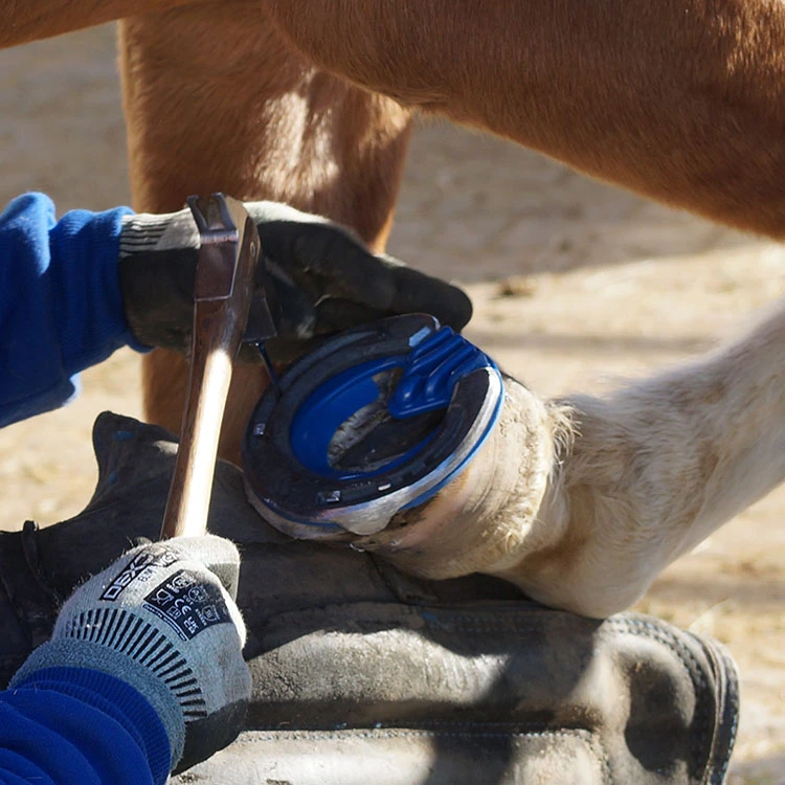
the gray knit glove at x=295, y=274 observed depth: 107 cm
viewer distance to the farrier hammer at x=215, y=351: 97 cm
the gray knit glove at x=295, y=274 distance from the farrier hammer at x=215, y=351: 11 cm
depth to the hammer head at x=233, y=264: 100 cm
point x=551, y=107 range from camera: 96 cm
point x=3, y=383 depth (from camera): 109 cm
